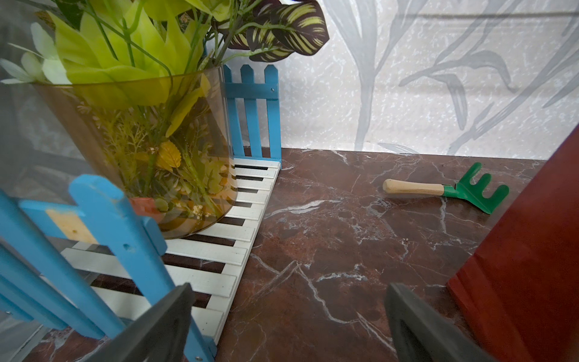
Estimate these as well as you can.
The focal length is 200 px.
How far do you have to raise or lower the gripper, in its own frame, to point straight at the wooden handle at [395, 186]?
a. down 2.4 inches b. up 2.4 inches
a

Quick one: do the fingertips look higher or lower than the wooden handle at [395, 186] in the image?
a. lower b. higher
a

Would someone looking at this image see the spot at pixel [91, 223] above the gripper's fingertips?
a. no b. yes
b

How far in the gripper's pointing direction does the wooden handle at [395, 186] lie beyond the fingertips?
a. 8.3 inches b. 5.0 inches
a

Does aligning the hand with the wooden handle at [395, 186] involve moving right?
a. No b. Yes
b

